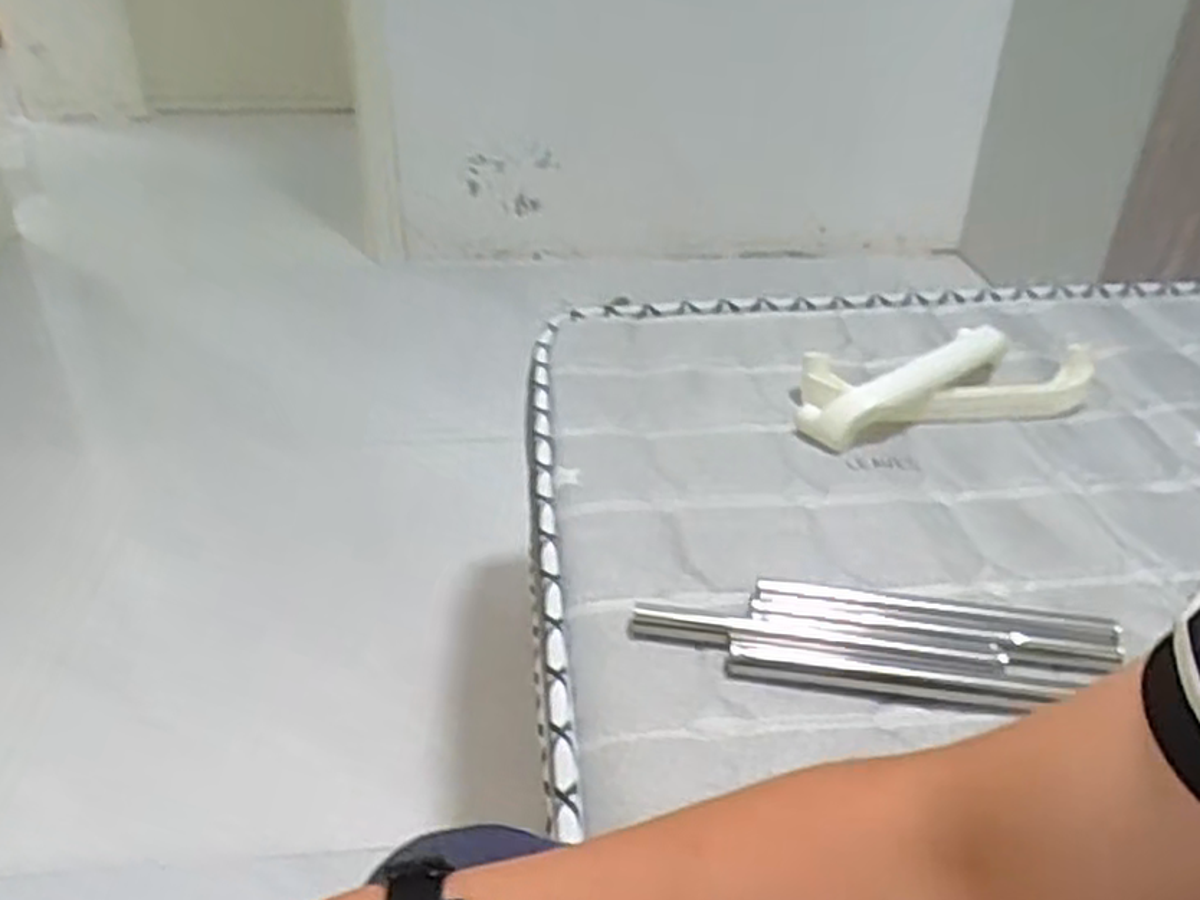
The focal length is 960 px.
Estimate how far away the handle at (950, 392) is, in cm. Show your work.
Opposite edges: (797, 407), (1092, 360)
Physical span ≈ 29.4 cm
Apparent span = √((1092 − 797)² + (407 − 360)²) = 299 px
Depth = focal length × physical span ÷ apparent span = 960 × 29.4 ÷ 299 = 94.4 cm
